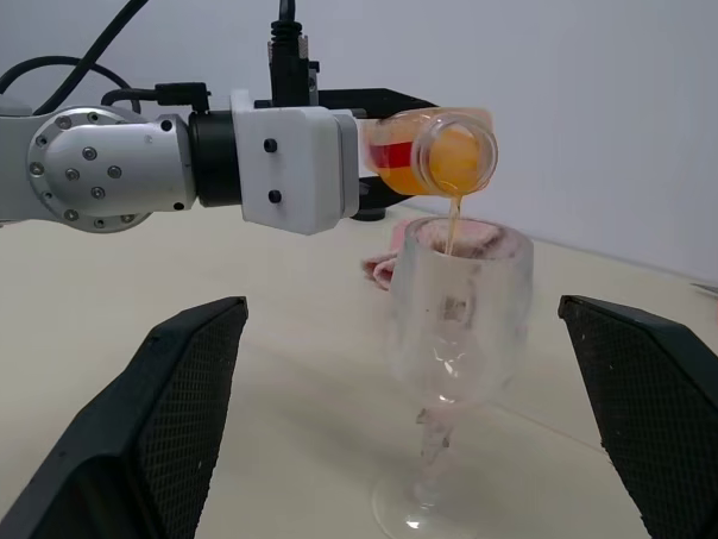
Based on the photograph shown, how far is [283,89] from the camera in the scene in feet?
0.67

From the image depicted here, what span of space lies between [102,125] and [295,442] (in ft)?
0.72

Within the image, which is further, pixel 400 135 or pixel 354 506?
pixel 354 506

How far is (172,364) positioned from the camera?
0.222ft

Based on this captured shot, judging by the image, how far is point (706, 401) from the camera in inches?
2.44

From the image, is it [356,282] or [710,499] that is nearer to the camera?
[710,499]

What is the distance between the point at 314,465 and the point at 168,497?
25.1 centimetres

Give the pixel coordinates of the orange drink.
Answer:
(453,225)

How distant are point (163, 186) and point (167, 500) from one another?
6.88 inches

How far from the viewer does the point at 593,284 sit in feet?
1.83

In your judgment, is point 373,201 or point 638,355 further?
point 373,201

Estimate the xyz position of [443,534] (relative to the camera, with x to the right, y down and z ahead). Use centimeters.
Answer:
(4.8, 14.8, 26.3)

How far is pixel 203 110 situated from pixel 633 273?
571 mm

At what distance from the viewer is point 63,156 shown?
200 mm

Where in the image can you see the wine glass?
(458,302)

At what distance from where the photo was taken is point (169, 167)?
208mm

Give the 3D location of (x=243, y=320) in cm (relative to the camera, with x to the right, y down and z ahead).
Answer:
(-2.5, 1.1, 10.1)

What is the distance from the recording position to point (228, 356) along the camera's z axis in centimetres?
9.2

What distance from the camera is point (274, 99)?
20.8 cm
